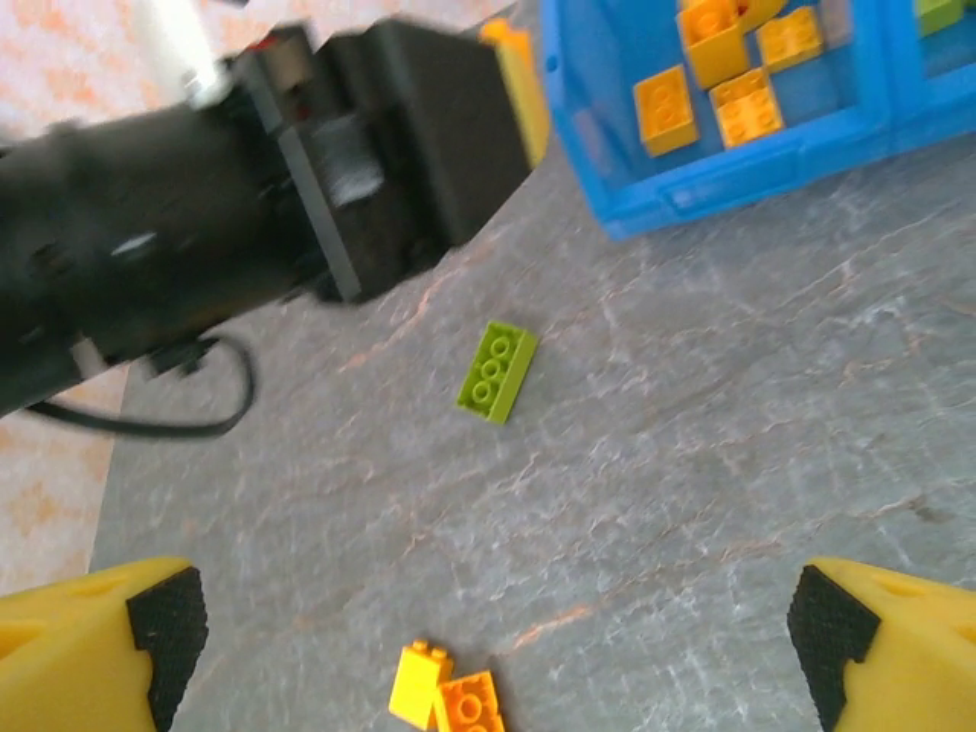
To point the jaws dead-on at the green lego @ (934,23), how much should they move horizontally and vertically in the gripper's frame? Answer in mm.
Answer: 241 right, 97 up
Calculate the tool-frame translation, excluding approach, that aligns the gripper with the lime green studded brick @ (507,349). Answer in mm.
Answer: 8 right, 95 down
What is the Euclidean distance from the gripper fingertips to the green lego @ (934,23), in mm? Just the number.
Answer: 401
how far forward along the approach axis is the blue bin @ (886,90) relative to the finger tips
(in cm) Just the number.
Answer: 23.1
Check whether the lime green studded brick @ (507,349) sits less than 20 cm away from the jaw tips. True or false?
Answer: False.
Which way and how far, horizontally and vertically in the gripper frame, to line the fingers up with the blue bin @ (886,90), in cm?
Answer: 18.1 right, 6.6 up
